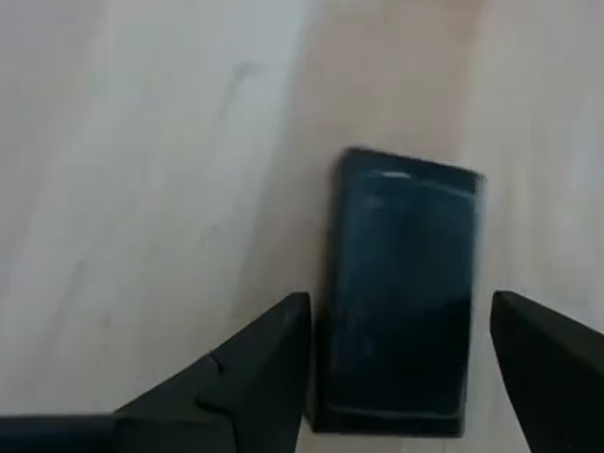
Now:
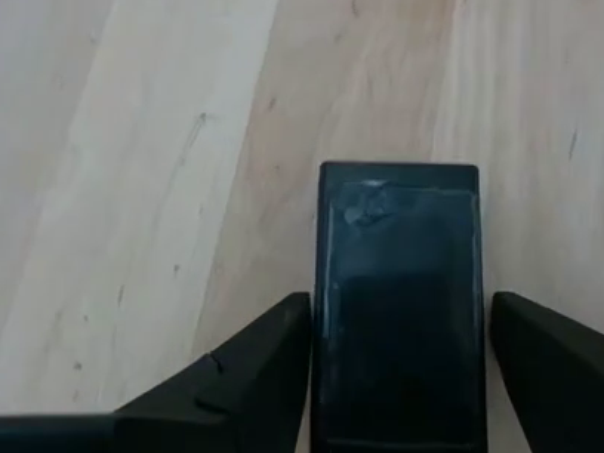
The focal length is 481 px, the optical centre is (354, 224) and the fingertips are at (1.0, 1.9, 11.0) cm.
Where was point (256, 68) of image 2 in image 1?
[300, 31]
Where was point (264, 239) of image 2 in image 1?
[306, 202]
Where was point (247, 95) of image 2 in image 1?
[290, 56]
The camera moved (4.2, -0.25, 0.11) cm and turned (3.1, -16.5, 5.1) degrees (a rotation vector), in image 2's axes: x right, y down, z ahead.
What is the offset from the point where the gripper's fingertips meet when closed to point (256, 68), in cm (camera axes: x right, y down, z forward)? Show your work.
In image 1: (300, 31)
Lens distortion: small
With the camera's turn undone = (300, 31) rotated by (-3.1, 16.5, -5.1) degrees = (423, 59)
Shift in x = 423 - 256 = 167 px
Pixels from centre = 423 - 354 = 69 px
Depth = (focal length · move right - pixels from centre · move ahead) / shift = (481 · 4.2 - 69 · 0.11) / 167 = (2020.2 - 7.59) / 167 = 2012.61 / 167 = 12.1 cm
Right of the camera = (x - centre x) · depth / focal length = (256 - 354) · 12.1 / 481 = -2.5 cm
Down from the camera = (y - centre y) · depth / focal length = (68 - 224) · 12.1 / 481 = -3.9 cm
From the fingertips = (right, down, depth) - fingertips = (-2.5, -3.9, 12.1) - (1.0, 1.9, 11.0) = (-3.5, -5.8, 1.1) cm
Between the fingers? no
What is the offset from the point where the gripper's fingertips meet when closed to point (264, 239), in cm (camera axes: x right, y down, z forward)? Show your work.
In image 1: (306, 202)
Lens distortion: small
With the camera's turn undone = (306, 202) rotated by (-3.1, 16.5, -5.1) degrees = (445, 226)
Shift in x = 445 - 264 = 181 px
Pixels from centre = 445 - 354 = 91 px
Depth = (focal length · move right - pixels from centre · move ahead) / shift = (481 · 4.2 - 91 · 0.11) / 181 = (2020.2 - 10.01) / 181 = 2010.19 / 181 = 11.1 cm
Right of the camera = (x - centre x) · depth / focal length = (264 - 354) · 11.1 / 481 = -2.1 cm
Down from the camera = (y - centre y) · depth / focal length = (239 - 224) · 11.1 / 481 = 0.3 cm
From the fingertips = (right, down, depth) - fingertips = (-2.1, 0.3, 11.1) - (1.0, 1.9, 11.0) = (-3.1, -1.6, 0.1) cm
Between the fingers? maybe
